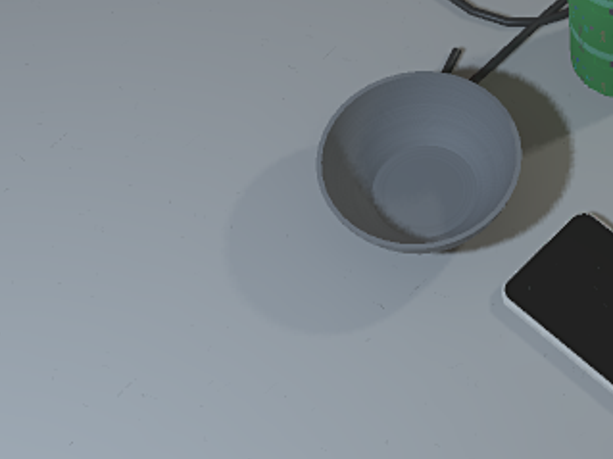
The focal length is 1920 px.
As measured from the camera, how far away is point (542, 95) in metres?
1.14

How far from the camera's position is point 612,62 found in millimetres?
1092

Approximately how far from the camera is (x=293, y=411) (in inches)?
41.88

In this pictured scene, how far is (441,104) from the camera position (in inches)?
43.95

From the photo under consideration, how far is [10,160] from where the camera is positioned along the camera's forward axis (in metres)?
1.17
